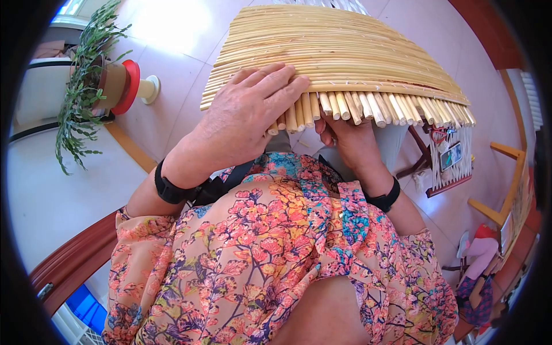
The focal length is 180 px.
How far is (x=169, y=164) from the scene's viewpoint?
172 millimetres

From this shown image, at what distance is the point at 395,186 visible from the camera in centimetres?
24.1

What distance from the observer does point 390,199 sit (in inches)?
9.39

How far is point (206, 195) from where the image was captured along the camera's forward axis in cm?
19.8

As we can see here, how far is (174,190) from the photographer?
0.602ft

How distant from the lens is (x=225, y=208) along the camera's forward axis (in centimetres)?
17.5

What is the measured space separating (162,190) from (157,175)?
1.9 centimetres

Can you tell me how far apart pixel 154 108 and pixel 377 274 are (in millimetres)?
1136

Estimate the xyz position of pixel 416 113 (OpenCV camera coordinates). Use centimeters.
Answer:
(16.9, -6.9, 15.7)

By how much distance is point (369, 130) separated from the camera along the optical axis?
0.675 ft

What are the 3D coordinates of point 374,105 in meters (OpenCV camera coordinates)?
(0.111, -0.075, 0.170)

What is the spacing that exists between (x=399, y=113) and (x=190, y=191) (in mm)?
274

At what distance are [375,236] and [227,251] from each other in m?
0.154

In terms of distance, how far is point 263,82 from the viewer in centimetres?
15.8

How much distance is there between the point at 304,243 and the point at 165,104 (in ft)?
3.491

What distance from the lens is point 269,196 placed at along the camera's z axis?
7.13 inches

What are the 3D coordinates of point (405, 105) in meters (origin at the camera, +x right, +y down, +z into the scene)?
(0.158, -0.080, 0.164)
